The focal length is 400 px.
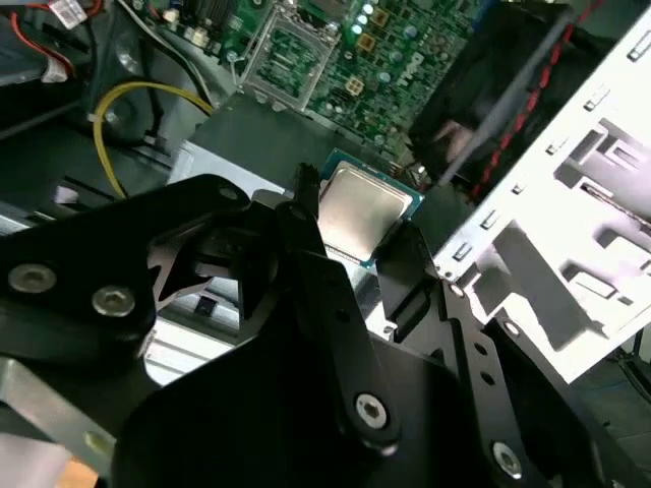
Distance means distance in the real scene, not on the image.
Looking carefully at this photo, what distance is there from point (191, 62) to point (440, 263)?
0.239 metres

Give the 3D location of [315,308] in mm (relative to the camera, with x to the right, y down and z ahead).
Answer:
(-2, 13, 80)

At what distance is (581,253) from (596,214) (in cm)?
4.5

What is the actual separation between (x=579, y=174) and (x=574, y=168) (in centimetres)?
1.4

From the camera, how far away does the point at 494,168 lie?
7.54 inches

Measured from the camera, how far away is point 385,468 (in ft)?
0.207

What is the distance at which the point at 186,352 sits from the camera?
0.809 feet

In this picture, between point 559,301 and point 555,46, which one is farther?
point 559,301

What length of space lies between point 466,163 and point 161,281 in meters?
0.158

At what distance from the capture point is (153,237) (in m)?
0.082

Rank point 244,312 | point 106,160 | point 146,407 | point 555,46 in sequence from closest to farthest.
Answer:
point 146,407
point 244,312
point 555,46
point 106,160

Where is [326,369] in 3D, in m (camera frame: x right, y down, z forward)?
(0.000, 0.022, 0.068)

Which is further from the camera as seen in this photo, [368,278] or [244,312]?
[368,278]

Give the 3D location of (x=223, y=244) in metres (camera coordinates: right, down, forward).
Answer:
(-0.026, 0.001, 0.106)

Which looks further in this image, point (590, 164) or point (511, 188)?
point (590, 164)

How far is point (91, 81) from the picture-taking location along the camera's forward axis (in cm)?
31.8

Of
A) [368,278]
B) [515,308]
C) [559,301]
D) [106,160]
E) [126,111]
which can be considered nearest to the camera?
[368,278]

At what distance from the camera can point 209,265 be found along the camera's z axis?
107mm

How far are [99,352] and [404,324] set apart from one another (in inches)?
3.65

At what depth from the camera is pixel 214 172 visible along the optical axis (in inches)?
7.94

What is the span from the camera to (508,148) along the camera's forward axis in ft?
0.618

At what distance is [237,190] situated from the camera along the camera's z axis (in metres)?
0.110

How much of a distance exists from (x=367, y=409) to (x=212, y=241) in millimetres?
60
